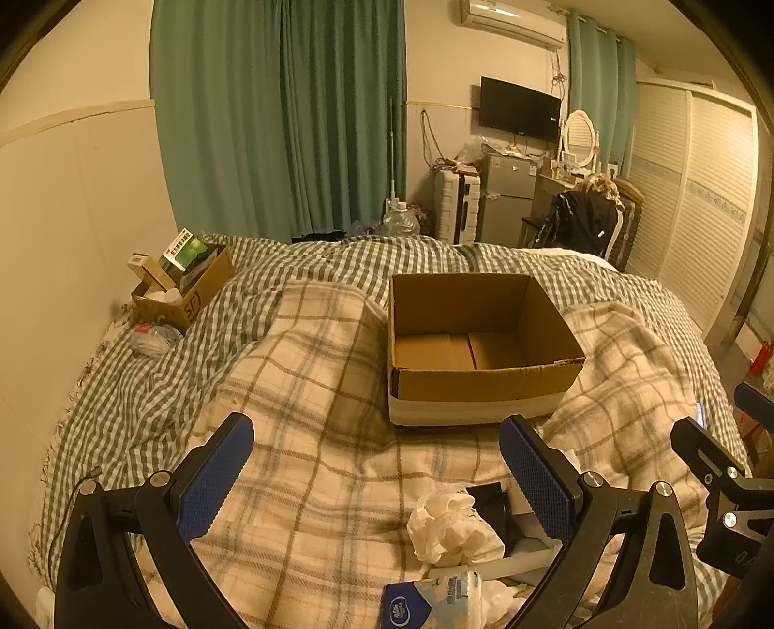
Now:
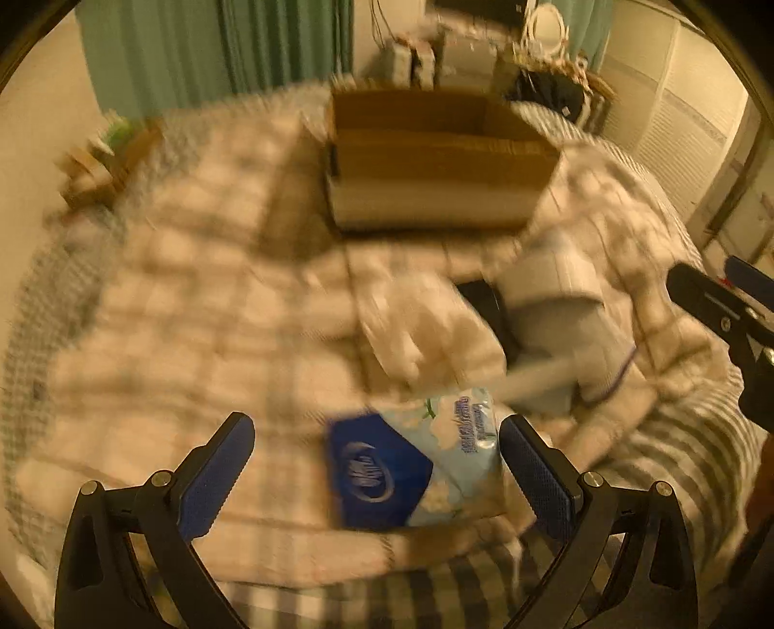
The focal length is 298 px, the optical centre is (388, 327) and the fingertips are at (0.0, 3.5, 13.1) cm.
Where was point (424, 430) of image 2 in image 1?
[432, 592]
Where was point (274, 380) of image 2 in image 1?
[338, 553]
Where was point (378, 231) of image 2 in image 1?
[425, 427]
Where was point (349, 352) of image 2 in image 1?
[394, 537]
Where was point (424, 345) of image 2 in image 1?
[447, 544]
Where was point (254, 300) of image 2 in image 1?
[322, 483]
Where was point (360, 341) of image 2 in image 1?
[402, 529]
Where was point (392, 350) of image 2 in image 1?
[425, 544]
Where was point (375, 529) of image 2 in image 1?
out of view
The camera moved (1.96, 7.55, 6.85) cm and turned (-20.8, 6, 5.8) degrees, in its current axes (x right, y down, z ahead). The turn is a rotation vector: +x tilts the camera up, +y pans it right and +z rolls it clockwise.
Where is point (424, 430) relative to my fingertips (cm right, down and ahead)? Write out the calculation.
In image 1: (432, 592)
Lens distortion: too large to triangulate
Depth ≈ 11.0 cm
Right of the camera ≈ 1.4 cm
Down from the camera ≈ 4.0 cm
Offset = (right, down, depth) - fingertips = (1.4, 4.0, 11.0) - (0.0, 3.5, 13.1) = (1.4, 0.5, -2.1) cm
Between the fingers? yes
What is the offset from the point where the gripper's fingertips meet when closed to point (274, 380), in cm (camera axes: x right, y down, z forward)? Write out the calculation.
In image 1: (338, 553)
Lens distortion: large, but it mostly cancels out here
Corrected for the turn = (338, 553) rotated by (20.8, -6, -5.8) degrees = (331, 421)
Disparity in x = 331 - 274 = 57 px
Pixels from centre = 331 - 388 = -57 px
Depth = (focal length · move right - pixels from centre · move ahead) / disparity = (298 · 1.96 - (-57) · 6.85) / 57 = (584.08 - (-390.45)) / 57 = 974.53 / 57 = 17.1 cm
Right of the camera ≈ -6.9 cm
Down from the camera ≈ 3.2 cm
Offset = (right, down, depth) - fingertips = (-6.9, 3.2, 17.1) - (0.0, 3.5, 13.1) = (-6.9, -0.3, 4.0) cm
Between the fingers? no
